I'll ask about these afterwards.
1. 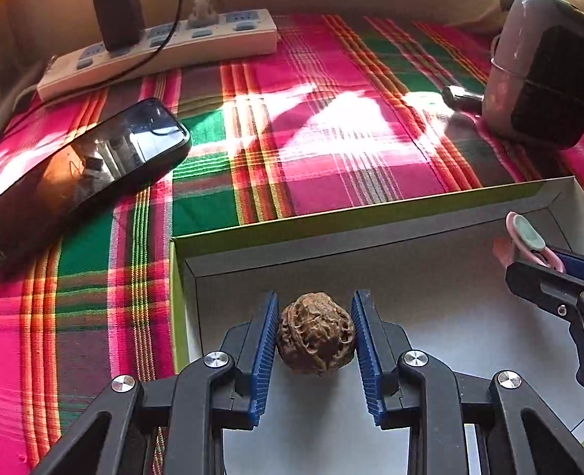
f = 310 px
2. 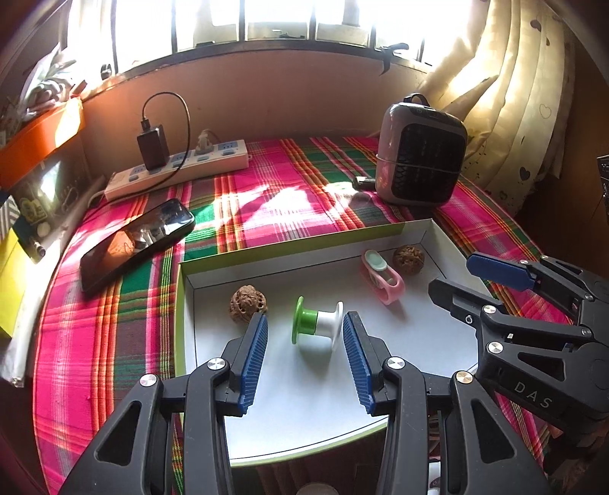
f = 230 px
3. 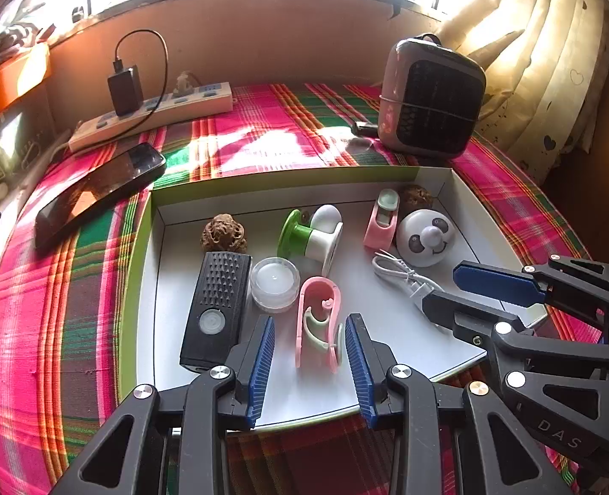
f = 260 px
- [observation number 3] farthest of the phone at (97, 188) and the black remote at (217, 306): The phone
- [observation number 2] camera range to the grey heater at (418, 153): 8.9 inches
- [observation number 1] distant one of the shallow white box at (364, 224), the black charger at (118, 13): The black charger
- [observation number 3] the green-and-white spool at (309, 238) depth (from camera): 5.8 inches
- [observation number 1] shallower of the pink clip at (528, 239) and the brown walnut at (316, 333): The brown walnut
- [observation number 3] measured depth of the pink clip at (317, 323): 5.0 inches
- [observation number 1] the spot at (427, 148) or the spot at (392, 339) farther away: The spot at (427, 148)
